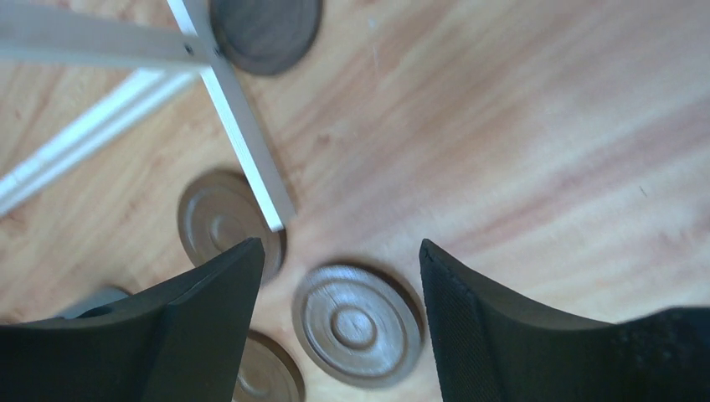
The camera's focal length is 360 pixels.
[request] Of the two, the spot at pixel (255, 383) and the spot at pixel (641, 188), which one is farther back?
[reply] the spot at pixel (255, 383)
[request] I'm trying to figure out if the spot at pixel (33, 108) or the spot at pixel (428, 141) is closer to the camera. Which?
[reply] the spot at pixel (428, 141)
[request] Where along the depth axis is the spot at pixel (550, 91), counting from the camera, in centimetres?
[reply] 20.1 cm
[request] How far is the spot at pixel (342, 67) from me, looking through this camera, in centimetres?
[reply] 24.2 cm
